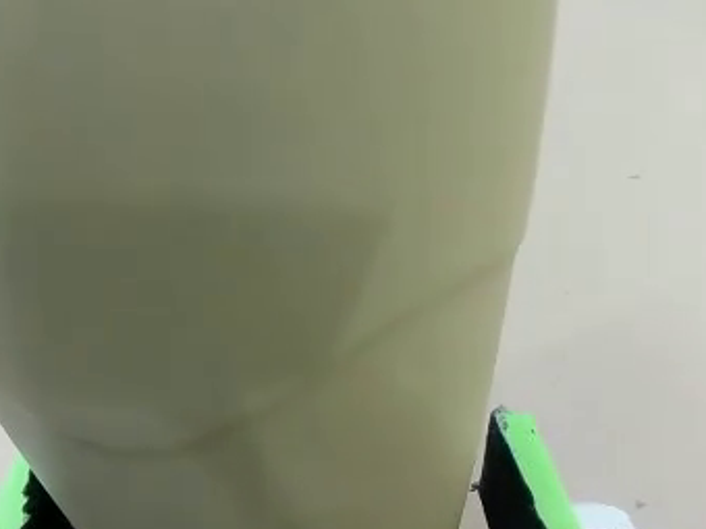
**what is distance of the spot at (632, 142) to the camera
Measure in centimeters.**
30.2

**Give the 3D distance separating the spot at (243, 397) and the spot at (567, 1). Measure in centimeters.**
42.6

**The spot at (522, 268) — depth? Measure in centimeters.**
24.6

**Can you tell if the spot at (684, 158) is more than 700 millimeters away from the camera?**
no

